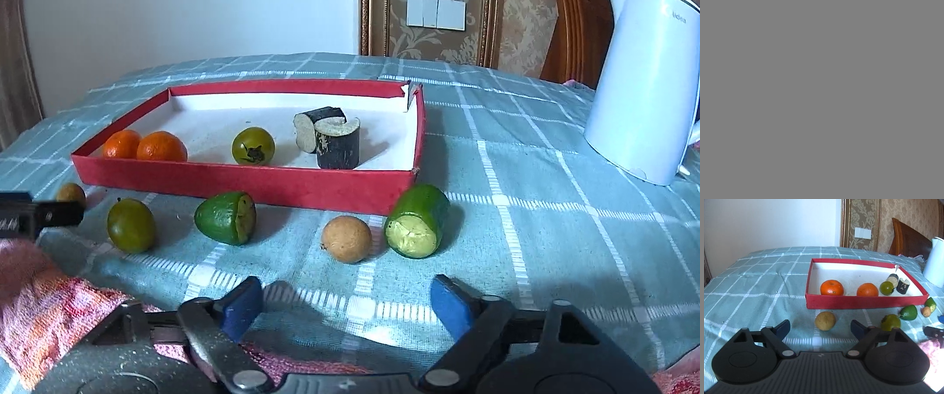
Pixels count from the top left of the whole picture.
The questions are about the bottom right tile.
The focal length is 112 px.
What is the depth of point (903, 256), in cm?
87.5
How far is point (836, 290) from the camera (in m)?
0.20
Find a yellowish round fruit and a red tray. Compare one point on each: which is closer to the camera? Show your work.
Yellowish round fruit: pixel (825, 320), depth ≈ 15.3 cm
Red tray: pixel (866, 302), depth ≈ 19.1 cm
Depths: 15.3 < 19.1
Answer: yellowish round fruit
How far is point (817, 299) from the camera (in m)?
0.18
